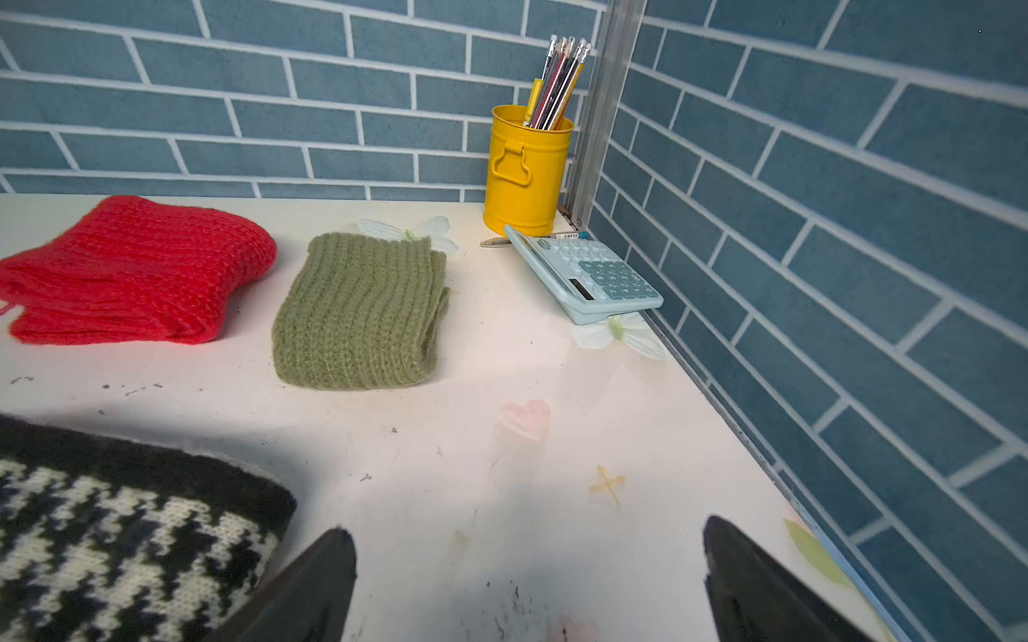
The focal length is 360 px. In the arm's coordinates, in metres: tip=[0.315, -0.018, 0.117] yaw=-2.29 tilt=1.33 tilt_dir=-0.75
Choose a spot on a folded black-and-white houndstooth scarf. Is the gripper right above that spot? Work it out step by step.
Folded black-and-white houndstooth scarf: at (111, 533)
Going straight down, the gripper lands: below the picture
Gap right in the picture ≈ -0.144 m
Gap up in the picture ≈ 0.016 m
Picture right, in the arm's axes = (cos(yaw), sin(yaw)) = (cos(-2.29), sin(-2.29)) = (-0.659, -0.752)
Picture up, in the arm's axes = (-sin(yaw), cos(yaw)) = (0.752, -0.659)
Move = gap right × picture right + gap up × picture up = -0.144 × (-0.659, -0.752) + 0.016 × (0.752, -0.659) = (0.107, 0.098) m
Goal = tip + move = (0.315, -0.018) + (0.107, 0.098) = (0.422, 0.080) m
Length of the move = √(0.107² + 0.098²) = 0.145 m
Lined up (within 0.02 m)? 0.145 ≥ 0.02, so no
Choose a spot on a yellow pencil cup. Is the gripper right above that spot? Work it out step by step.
Yellow pencil cup: at (526, 172)
Going straight down, the gripper lands: below the picture
Gap right in the picture ≈ 0.013 m
Gap up in the picture ≈ 0.374 m
Picture right, in the arm's axes = (cos(yaw), sin(yaw)) = (cos(-2.29), sin(-2.29)) = (-0.659, -0.752)
Picture up, in the arm's axes = (-sin(yaw), cos(yaw)) = (0.752, -0.659)
Move = gap right × picture right + gap up × picture up = 0.013 × (-0.659, -0.752) + 0.374 × (0.752, -0.659) = (0.273, -0.256) m
Goal = tip + move = (0.315, -0.018) + (0.273, -0.256) = (0.588, -0.274) m
Length of the move = √(0.273² + (-0.256)²) = 0.374 m
Lined up (within 0.02 m)? 0.374 ≥ 0.02, so no
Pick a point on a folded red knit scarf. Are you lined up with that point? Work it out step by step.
Folded red knit scarf: at (127, 266)
Going straight down, the gripper lands: below the picture
Gap right in the picture ≈ -0.252 m
Gap up in the picture ≈ 0.165 m
Picture right, in the arm's axes = (cos(yaw), sin(yaw)) = (cos(-2.29), sin(-2.29)) = (-0.659, -0.752)
Picture up, in the arm's axes = (-sin(yaw), cos(yaw)) = (0.752, -0.659)
Move = gap right × picture right + gap up × picture up = -0.252 × (-0.659, -0.752) + 0.165 × (0.752, -0.659) = (0.290, 0.081) m
Goal = tip + move = (0.315, -0.018) + (0.290, 0.081) = (0.605, 0.063) m
Length of the move = √(0.290² + 0.081²) = 0.301 m
Lined up (within 0.02 m)? 0.301 ≥ 0.02, so no
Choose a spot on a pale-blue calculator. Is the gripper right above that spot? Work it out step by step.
Pale-blue calculator: at (590, 279)
Going straight down, the gripper lands: below the picture
Gap right in the picture ≈ 0.085 m
Gap up in the picture ≈ 0.271 m
Picture right, in the arm's axes = (cos(yaw), sin(yaw)) = (cos(-2.29), sin(-2.29)) = (-0.659, -0.752)
Picture up, in the arm's axes = (-sin(yaw), cos(yaw)) = (0.752, -0.659)
Move = gap right × picture right + gap up × picture up = 0.085 × (-0.659, -0.752) + 0.271 × (0.752, -0.659) = (0.148, -0.243) m
Goal = tip + move = (0.315, -0.018) + (0.148, -0.243) = (0.463, -0.261) m
Length of the move = √(0.148² + (-0.243)²) = 0.285 m
Lined up (within 0.02 m)? 0.285 ≥ 0.02, so no
